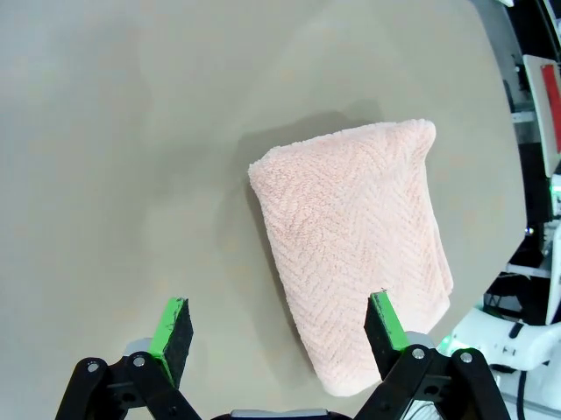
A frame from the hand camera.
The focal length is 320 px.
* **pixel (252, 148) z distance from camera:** 28.2 cm
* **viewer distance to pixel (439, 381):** 8.4 cm
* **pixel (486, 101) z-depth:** 51.9 cm
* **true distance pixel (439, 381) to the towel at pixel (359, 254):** 19.0 cm
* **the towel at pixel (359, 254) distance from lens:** 27.2 cm
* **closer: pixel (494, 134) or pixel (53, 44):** pixel (53, 44)
